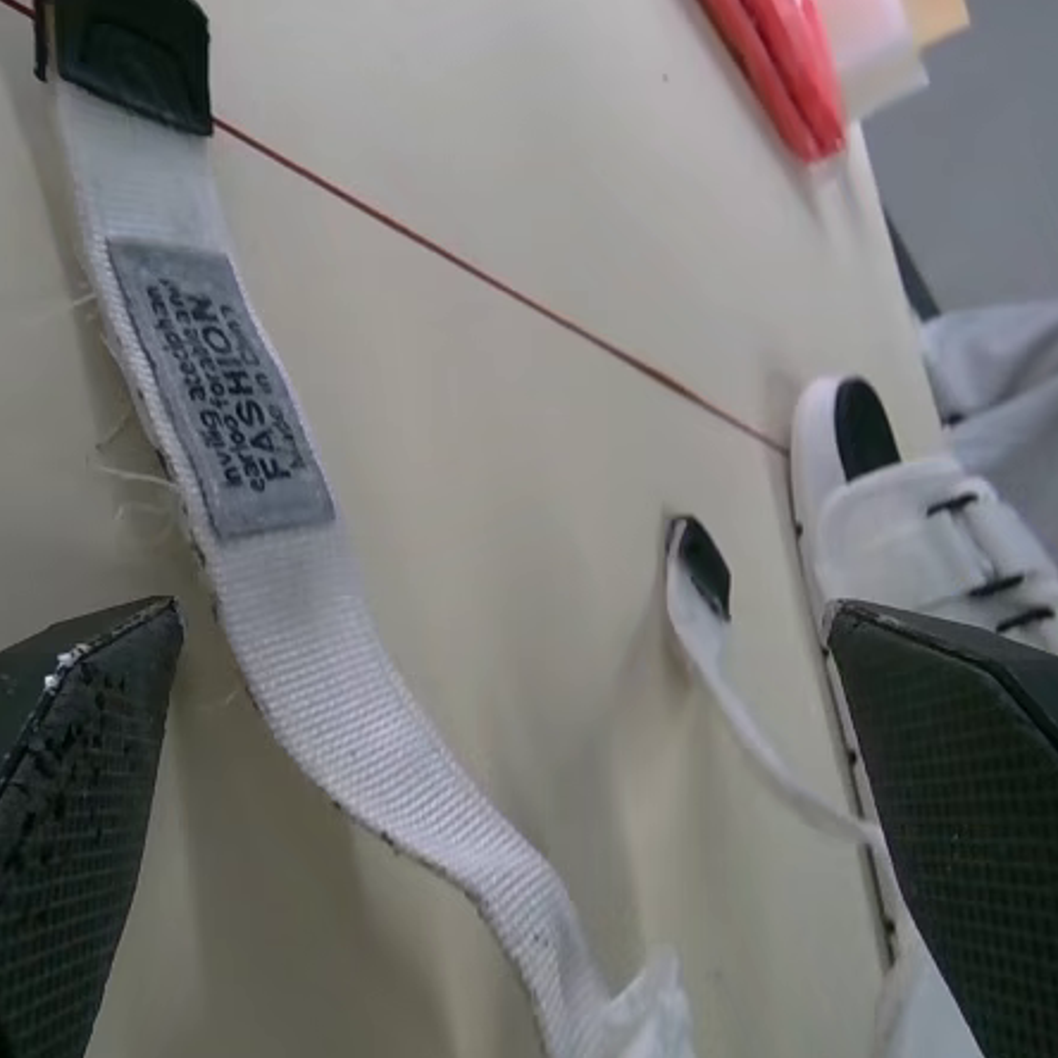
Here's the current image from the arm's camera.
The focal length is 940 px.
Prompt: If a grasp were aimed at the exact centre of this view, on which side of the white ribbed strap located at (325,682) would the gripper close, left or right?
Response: right

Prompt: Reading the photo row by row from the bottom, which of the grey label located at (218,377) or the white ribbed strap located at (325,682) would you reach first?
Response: the white ribbed strap

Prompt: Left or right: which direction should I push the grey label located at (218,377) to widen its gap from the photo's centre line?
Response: left

